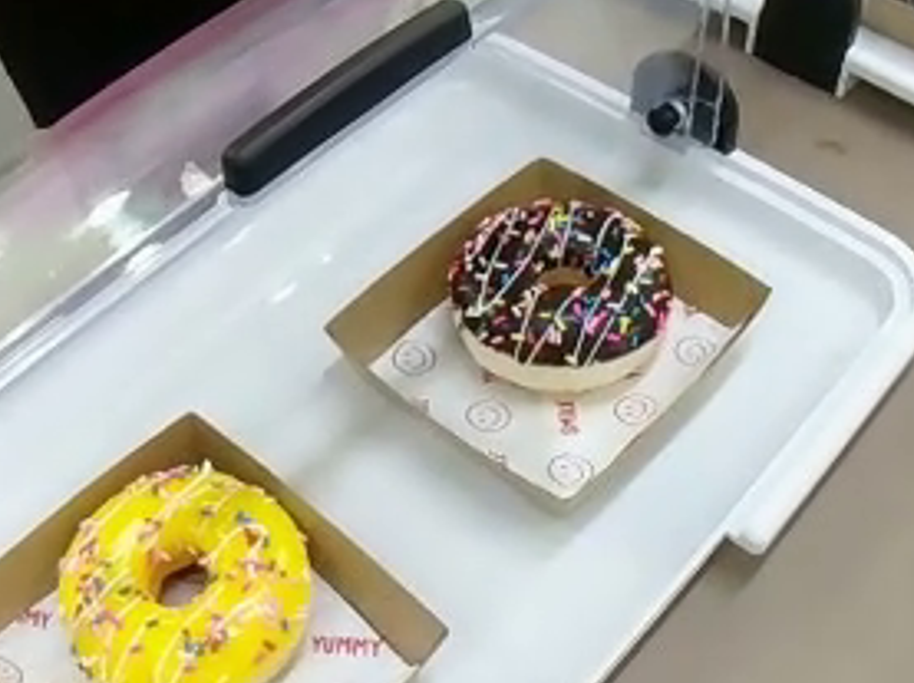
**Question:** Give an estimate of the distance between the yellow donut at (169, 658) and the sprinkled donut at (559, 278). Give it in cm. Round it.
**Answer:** around 23 centimeters

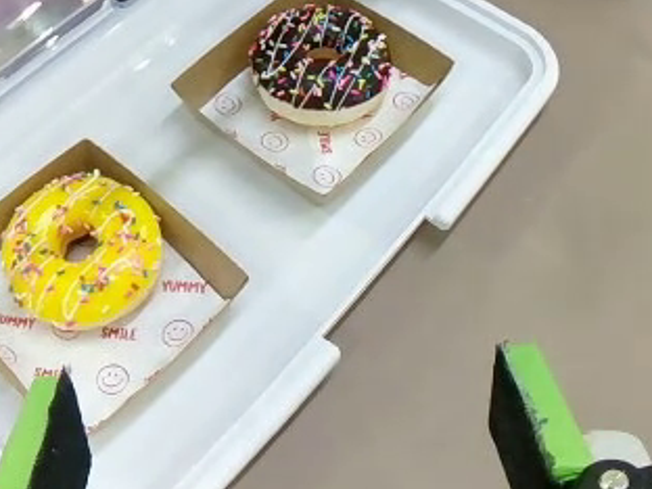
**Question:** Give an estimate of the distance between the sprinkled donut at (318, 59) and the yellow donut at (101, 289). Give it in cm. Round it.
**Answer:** around 20 centimeters

